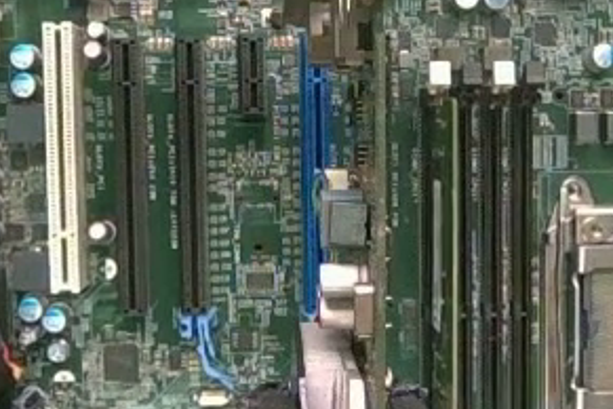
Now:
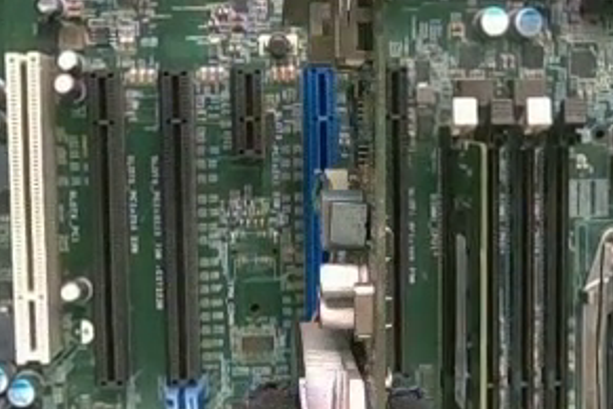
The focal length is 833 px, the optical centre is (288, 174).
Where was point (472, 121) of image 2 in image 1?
[447, 81]
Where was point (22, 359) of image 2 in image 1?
[55, 289]
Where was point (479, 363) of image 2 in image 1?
[452, 293]
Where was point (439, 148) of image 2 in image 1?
[419, 108]
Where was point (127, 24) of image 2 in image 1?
out of view
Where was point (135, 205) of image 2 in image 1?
[153, 157]
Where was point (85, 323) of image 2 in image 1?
[109, 261]
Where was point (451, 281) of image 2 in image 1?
[430, 224]
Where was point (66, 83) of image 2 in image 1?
[94, 49]
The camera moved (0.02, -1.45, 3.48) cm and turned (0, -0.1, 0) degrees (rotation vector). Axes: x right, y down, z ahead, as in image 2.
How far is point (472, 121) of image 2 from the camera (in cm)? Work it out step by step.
In image 1: (447, 81)
Lens distortion: small
Without the rotation = (447, 81) rotated by (0, 0.1, 0) degrees = (449, 81)
Disparity in y = 81 - 121 = -40 px
Pixels from centre = 81 - 174 = -93 px
Depth = (focal length * move down - pixels from centre * move ahead) / disparity = (833 * (-1.45) - (-93) * 3.48) / (-40) = (-1207.85 - (-323.64)) / (-40) = -884.21 / (-40) = 22.1 cm
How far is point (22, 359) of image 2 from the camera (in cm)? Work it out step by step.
In image 1: (55, 289)
Lens distortion: small
Without the rotation = (55, 289) rotated by (0, 0.1, 0) degrees = (57, 289)
Disparity in y = 289 - 359 = -70 px
Pixels from centre = 289 - 174 = 115 px
Depth = (focal length * move down - pixels from centre * move ahead) / disparity = (833 * (-1.45) - 115 * 3.48) / (-70) = (-1207.85 - 400.2) / (-70) = -1608.05 / (-70) = 23.0 cm
